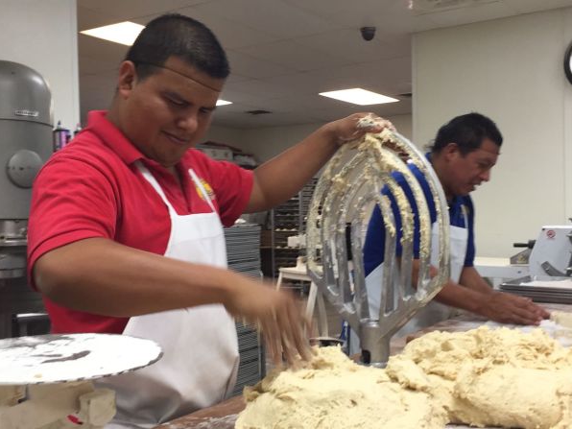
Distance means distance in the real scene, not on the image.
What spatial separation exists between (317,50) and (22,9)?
10.5 ft

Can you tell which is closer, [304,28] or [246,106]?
[304,28]

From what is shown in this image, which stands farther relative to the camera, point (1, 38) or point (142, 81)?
point (1, 38)

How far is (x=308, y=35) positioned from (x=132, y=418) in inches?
182

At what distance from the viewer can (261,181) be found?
173 centimetres

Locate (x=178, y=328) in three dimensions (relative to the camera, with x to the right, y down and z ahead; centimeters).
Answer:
(-22, 24, 123)

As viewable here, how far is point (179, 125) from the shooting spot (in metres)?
1.20

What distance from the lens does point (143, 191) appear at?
124 cm

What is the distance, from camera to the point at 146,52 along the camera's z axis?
3.90ft

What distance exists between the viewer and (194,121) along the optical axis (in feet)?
3.94

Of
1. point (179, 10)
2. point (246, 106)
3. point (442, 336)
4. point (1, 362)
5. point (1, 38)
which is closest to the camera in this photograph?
point (1, 362)

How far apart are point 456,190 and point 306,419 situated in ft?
5.20

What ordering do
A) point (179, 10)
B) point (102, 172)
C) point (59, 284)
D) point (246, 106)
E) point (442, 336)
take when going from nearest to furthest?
point (59, 284) → point (102, 172) → point (442, 336) → point (179, 10) → point (246, 106)

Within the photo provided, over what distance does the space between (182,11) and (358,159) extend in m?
3.79

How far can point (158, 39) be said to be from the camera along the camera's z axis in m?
1.19

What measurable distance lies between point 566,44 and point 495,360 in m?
4.26

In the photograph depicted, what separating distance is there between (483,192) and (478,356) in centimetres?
413

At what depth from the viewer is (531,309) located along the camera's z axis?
204cm

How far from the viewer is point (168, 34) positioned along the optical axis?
46.8 inches

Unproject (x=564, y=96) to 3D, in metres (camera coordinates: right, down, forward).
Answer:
(2.24, -0.95, 4.75)

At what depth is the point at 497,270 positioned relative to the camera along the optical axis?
395 centimetres

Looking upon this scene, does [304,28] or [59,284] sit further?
[304,28]

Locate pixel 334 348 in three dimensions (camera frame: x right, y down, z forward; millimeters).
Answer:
(97, 268, 1179)
